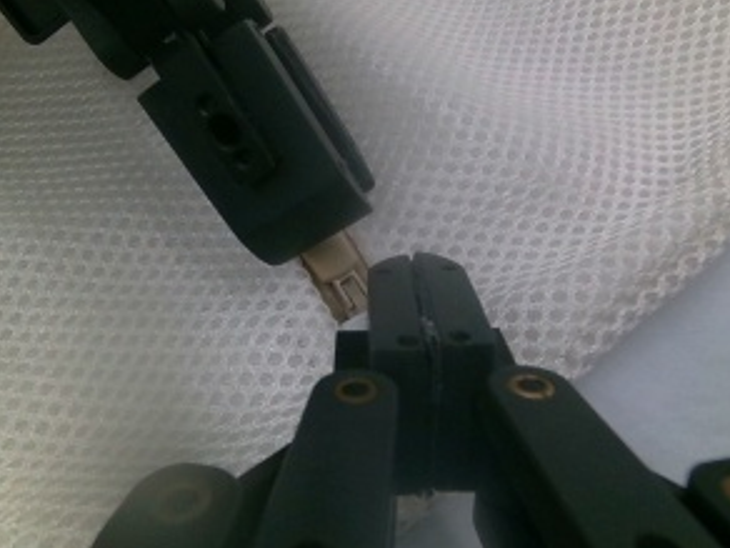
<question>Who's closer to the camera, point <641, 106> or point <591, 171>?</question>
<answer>Point <591, 171>.</answer>
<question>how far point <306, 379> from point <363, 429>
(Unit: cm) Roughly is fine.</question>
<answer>4 cm.</answer>
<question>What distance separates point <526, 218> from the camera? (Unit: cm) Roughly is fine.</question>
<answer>11 cm.</answer>
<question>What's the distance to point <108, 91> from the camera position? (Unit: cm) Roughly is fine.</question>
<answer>14 cm.</answer>
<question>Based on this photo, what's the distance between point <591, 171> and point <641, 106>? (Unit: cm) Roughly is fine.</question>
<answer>4 cm.</answer>
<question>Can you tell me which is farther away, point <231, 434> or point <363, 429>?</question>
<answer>Point <231, 434>.</answer>
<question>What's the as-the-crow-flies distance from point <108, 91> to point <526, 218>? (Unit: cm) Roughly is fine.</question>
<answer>11 cm.</answer>
